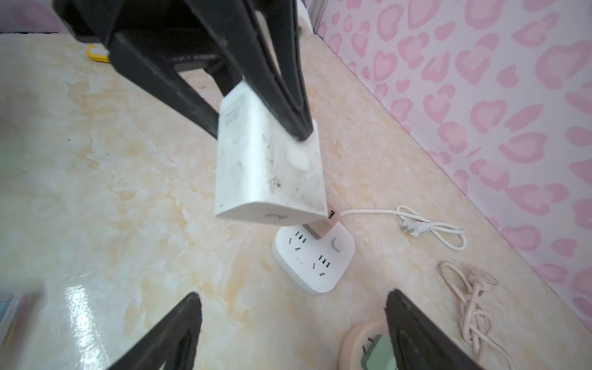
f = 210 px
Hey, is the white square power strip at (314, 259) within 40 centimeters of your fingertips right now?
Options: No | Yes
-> Yes
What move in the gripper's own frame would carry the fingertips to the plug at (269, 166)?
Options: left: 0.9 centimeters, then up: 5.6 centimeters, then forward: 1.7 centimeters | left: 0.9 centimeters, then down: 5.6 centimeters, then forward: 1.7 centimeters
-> left: 0.9 centimeters, then up: 5.6 centimeters, then forward: 1.7 centimeters
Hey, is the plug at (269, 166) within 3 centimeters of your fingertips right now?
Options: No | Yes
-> No
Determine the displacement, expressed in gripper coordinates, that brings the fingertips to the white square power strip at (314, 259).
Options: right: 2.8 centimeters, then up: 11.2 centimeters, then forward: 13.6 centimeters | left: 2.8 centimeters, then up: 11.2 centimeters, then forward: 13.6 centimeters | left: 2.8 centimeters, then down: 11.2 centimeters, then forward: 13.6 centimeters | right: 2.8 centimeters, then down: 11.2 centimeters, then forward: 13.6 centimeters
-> right: 2.8 centimeters, then down: 11.2 centimeters, then forward: 13.6 centimeters
